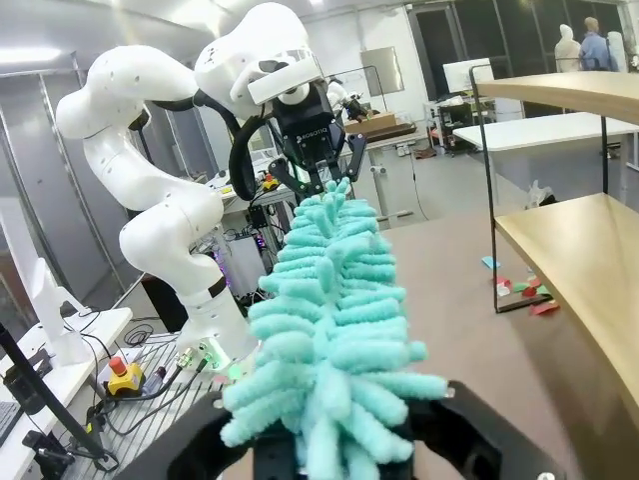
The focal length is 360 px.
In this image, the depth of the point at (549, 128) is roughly 4.8 feet.
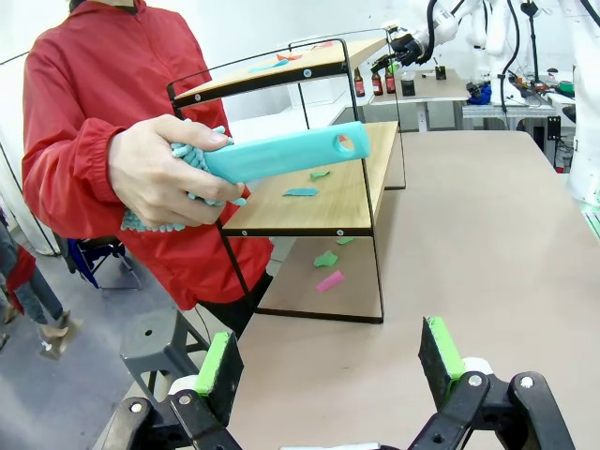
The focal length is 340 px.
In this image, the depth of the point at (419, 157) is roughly 2.9 feet.
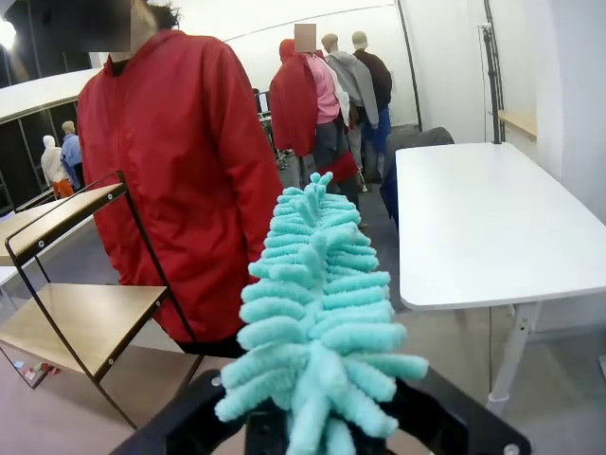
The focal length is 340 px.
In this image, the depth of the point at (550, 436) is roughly 3.0 feet.
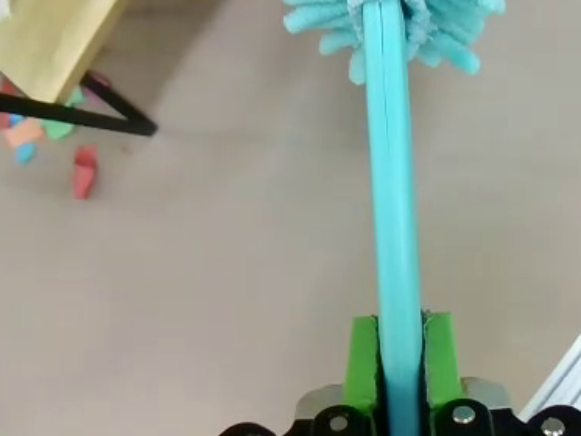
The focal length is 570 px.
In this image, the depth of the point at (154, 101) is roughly 1.6 feet.
